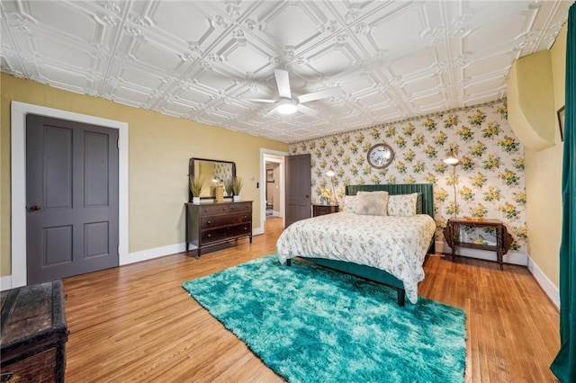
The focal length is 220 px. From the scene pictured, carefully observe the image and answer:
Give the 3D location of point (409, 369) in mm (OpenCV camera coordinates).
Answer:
(810, 1186, 1434)

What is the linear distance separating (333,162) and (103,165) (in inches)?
181

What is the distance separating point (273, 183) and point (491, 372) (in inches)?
332

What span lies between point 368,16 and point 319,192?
437 cm

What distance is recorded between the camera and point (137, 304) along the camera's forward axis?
2.31 metres

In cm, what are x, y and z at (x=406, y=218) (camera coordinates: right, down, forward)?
(198, 44, 361)

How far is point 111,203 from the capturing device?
11.0 feet

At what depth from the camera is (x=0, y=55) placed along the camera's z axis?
2180 millimetres

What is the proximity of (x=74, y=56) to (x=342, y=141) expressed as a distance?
478 centimetres

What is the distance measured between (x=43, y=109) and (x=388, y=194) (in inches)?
218

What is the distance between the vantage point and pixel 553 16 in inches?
69.4

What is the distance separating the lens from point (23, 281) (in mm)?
2689

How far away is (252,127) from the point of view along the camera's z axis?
4789 mm

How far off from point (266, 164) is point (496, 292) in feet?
26.6

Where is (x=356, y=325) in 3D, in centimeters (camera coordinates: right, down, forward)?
(60, 118, 189)

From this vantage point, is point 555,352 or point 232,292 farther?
point 232,292

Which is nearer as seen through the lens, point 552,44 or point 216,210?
point 552,44

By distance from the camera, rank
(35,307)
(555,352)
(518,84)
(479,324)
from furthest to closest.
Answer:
1. (518,84)
2. (479,324)
3. (555,352)
4. (35,307)

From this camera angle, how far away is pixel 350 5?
1636 mm

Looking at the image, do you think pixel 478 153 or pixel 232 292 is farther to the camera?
pixel 478 153

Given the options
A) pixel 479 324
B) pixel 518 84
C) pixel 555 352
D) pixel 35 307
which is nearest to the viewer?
pixel 35 307

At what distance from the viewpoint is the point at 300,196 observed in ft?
20.2

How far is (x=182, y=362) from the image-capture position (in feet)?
5.10
